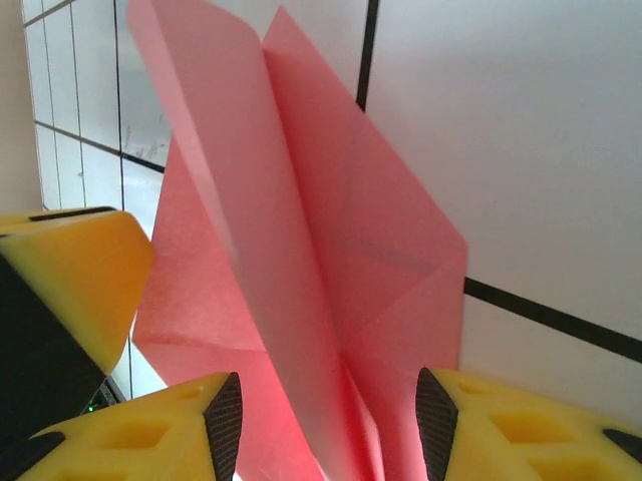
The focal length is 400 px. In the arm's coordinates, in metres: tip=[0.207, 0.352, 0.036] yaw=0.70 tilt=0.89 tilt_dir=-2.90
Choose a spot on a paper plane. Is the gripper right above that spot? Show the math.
Paper plane: at (301, 261)
Spot straight below the gripper: (395, 361)
Offset right in the image ~ -0.024 m
Offset up in the image ~ 0.027 m
Image right, in the arm's axes = (cos(yaw), sin(yaw)) = (cos(0.70), sin(0.70)) = (0.765, 0.644)
Image up, in the arm's axes = (-sin(yaw), cos(yaw)) = (-0.644, 0.765)
Move = offset right * image right + offset up * image up = -0.024 * (0.765, 0.644) + 0.027 * (-0.644, 0.765) = (-0.036, 0.005) m
Goal = tip + move = (0.207, 0.352) + (-0.036, 0.005) = (0.171, 0.357) m
Length of the move = sqrt((-0.036)**2 + 0.005**2) = 0.036 m
Lined up (within 0.02 m)? 0.036 >= 0.02, so no
